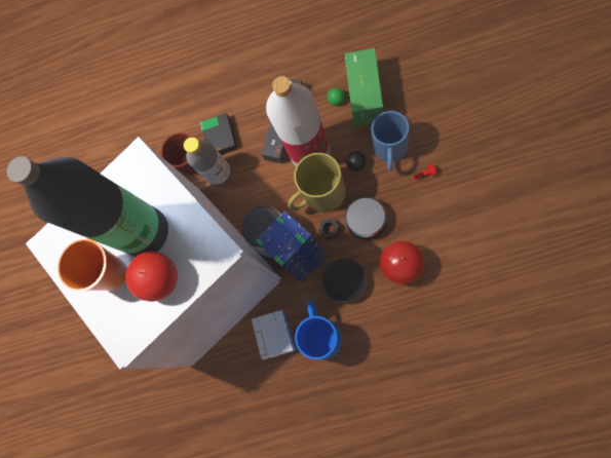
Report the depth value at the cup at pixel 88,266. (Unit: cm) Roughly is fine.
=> Approximately 86 centimeters
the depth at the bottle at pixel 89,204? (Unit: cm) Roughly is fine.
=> Approximately 66 centimeters
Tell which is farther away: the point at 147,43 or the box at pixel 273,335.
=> The point at 147,43
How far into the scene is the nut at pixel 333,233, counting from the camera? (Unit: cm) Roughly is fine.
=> Approximately 112 centimeters
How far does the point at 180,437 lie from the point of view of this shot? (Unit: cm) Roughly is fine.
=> Approximately 110 centimeters
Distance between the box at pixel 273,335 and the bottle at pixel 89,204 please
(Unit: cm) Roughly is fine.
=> Approximately 53 centimeters
